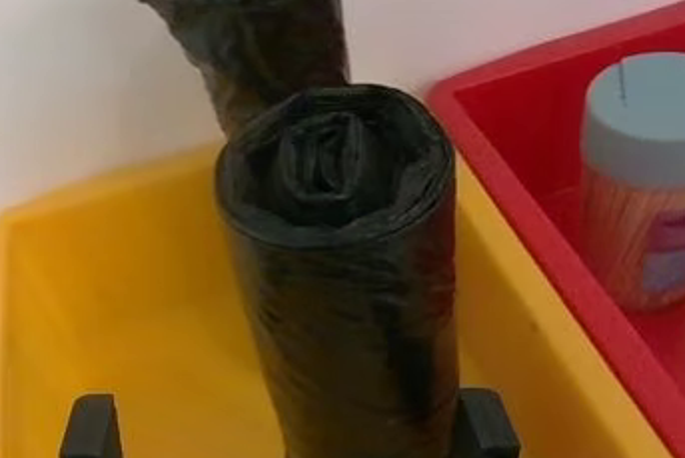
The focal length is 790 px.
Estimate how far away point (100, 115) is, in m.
0.311
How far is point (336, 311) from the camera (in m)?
0.133
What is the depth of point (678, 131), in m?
0.247
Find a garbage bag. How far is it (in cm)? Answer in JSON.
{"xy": [336, 185], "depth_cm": 13.0}
